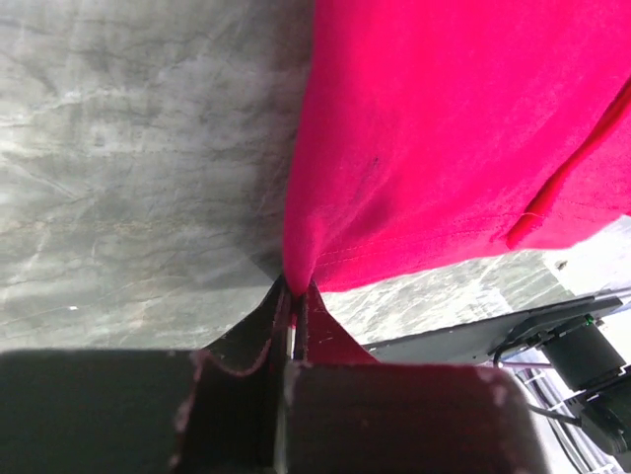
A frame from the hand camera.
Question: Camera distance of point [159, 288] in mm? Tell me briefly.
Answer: Roughly 128 mm from the viewpoint.

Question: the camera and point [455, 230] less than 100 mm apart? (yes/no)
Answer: no

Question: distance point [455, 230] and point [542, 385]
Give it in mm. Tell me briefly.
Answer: The distance is about 700 mm.

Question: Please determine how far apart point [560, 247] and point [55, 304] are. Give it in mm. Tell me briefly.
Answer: Straight line: 241 mm.

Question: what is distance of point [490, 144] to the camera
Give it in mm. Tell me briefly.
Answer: The camera is 122 mm from point [490, 144].

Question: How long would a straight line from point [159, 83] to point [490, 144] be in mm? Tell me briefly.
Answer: Straight line: 99 mm.

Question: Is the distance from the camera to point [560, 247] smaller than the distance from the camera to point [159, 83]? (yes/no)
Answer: no

